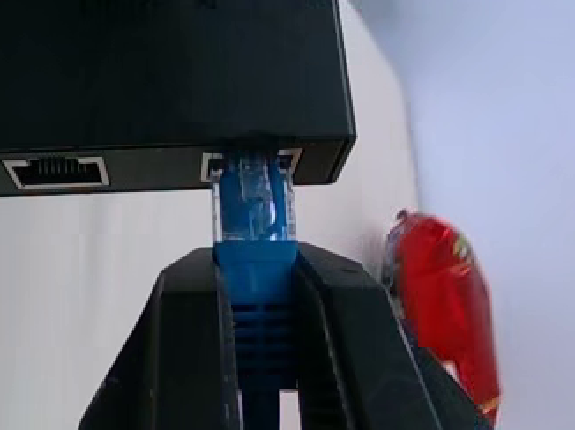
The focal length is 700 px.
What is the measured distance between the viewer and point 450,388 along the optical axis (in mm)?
75

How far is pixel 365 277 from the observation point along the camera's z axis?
89mm

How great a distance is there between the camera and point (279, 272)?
0.093 metres

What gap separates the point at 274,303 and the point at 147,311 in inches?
0.68

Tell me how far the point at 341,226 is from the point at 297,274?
0.466 m

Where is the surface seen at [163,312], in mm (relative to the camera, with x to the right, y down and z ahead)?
(-13, 11, 74)

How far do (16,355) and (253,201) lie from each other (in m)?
0.160

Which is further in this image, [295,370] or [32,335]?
[32,335]

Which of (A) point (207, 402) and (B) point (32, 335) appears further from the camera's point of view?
(B) point (32, 335)

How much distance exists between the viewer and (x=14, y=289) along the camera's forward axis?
0.773ft

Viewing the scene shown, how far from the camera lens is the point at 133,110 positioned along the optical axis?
11.3cm

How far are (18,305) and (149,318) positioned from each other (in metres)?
0.178

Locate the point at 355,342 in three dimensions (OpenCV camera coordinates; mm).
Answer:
(7, 13, 72)

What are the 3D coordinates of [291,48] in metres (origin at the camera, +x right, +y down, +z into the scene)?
(0.001, -0.027, 0.116)

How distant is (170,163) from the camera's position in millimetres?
118

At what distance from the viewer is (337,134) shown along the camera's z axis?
0.375 feet

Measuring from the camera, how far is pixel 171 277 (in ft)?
0.280

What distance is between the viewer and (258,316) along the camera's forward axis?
0.089 metres

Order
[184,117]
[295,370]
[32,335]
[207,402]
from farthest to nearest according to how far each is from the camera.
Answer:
[32,335] → [184,117] → [295,370] → [207,402]

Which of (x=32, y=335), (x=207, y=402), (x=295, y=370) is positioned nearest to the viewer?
(x=207, y=402)

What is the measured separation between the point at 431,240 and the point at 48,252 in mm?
343

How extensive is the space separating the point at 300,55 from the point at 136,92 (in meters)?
0.028
